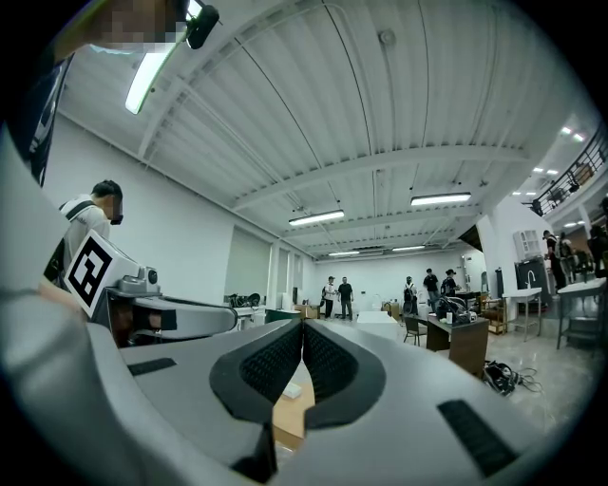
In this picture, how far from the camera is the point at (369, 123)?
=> 1.2m
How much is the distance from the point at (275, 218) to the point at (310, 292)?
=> 3.1m
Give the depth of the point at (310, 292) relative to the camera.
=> 5.2m
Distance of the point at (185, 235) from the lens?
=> 2.0m
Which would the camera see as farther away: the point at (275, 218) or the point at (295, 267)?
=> the point at (295, 267)
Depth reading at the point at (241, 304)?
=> 2.4m
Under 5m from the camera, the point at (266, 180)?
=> yep
